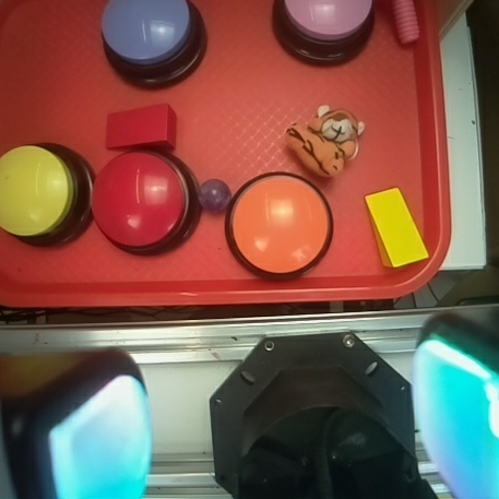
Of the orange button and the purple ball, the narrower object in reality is the purple ball.
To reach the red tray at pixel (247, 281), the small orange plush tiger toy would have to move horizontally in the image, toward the left.
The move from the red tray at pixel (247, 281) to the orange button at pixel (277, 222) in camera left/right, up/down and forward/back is 3 cm to the right, 5 cm up and 3 cm back.
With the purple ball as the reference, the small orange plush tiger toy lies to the right in the picture.
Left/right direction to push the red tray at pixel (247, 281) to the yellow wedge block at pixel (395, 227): right.
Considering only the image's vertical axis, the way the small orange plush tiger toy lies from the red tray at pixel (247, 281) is up.
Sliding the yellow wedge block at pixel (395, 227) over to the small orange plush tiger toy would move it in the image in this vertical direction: up.
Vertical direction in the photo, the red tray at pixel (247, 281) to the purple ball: up.
